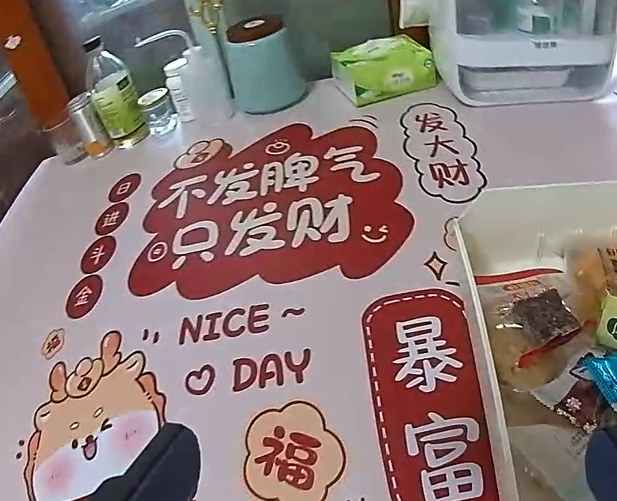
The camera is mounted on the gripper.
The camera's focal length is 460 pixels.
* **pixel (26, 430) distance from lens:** 39.6 cm
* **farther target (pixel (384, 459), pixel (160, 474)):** pixel (384, 459)
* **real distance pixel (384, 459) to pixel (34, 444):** 35.1 cm
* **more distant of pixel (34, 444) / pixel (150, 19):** pixel (150, 19)
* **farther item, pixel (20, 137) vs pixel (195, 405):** pixel (20, 137)
